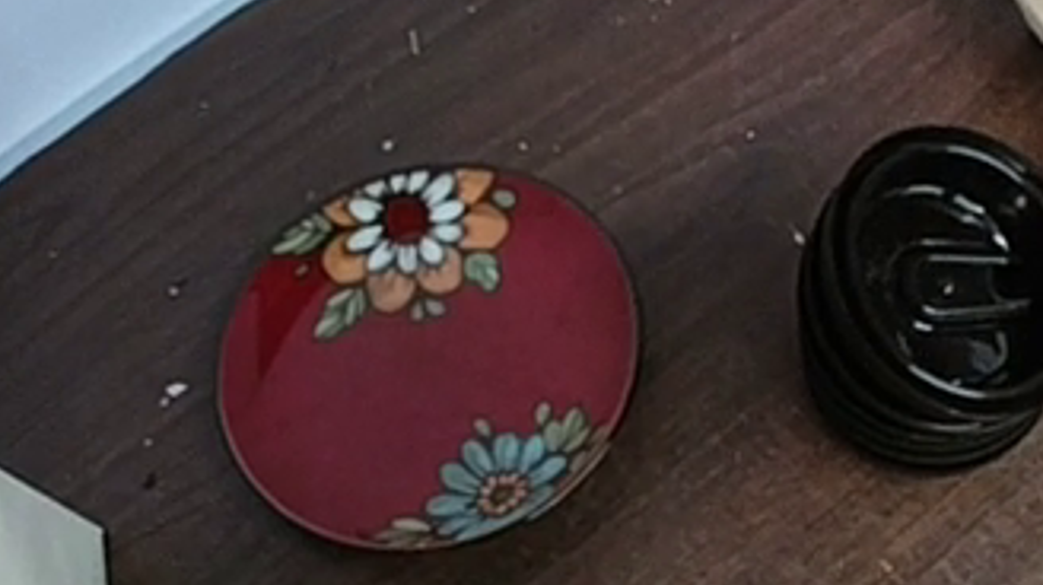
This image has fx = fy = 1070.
Query: The red floral plate width?
Result: About 15.4 cm.
Query: From where this photo was taken, how far away is the red floral plate?
Result: About 39.6 cm.
